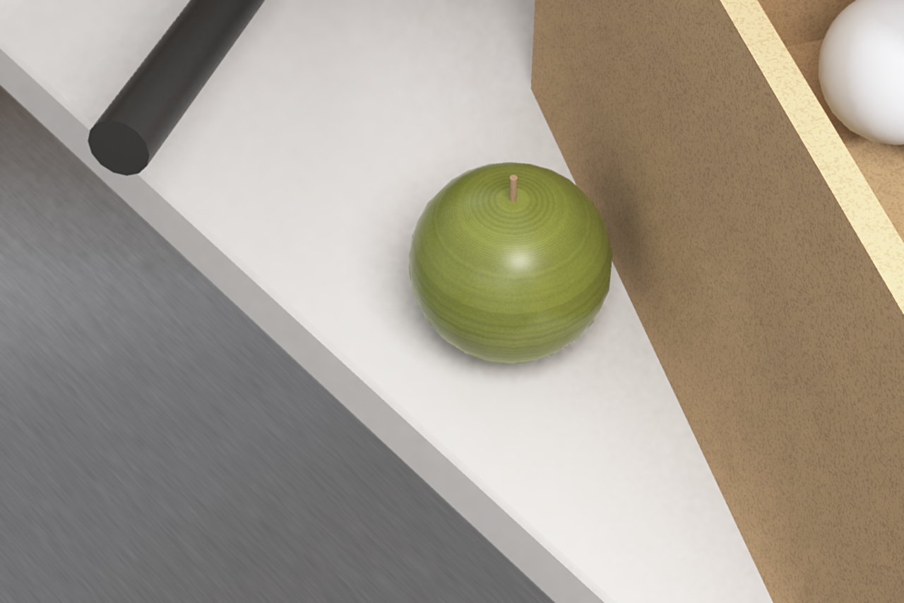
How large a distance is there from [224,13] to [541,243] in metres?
0.155

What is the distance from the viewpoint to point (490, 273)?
24.35 inches

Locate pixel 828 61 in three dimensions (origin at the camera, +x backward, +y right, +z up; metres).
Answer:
(-0.691, 0.135, 0.086)

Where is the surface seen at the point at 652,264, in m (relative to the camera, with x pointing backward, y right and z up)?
(-0.646, 0.067, 0.012)

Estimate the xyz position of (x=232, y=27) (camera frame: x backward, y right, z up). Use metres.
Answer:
(-0.692, -0.079, 0.098)

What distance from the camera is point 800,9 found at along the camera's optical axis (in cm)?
74.7

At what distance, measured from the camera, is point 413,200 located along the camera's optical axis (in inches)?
28.02

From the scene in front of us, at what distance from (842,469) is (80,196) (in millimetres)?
1285

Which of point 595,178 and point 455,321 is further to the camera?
point 595,178

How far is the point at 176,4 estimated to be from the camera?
780 mm

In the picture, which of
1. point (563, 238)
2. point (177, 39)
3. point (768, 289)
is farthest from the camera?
point (177, 39)

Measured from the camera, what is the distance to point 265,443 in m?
1.550

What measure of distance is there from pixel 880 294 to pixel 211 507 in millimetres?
1095

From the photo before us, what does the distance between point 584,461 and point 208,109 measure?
0.214 m

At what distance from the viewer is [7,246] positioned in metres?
1.684

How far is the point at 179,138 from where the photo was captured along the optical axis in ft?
2.402

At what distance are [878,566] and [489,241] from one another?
173 mm

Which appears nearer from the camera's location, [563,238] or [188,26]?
[563,238]

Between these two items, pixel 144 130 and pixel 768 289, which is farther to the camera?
pixel 144 130

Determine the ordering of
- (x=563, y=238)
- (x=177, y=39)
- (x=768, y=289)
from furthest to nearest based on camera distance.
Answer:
(x=177, y=39) > (x=563, y=238) > (x=768, y=289)

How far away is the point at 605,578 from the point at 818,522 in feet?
0.285

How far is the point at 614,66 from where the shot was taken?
25.11 inches

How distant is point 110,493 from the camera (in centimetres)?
151.9
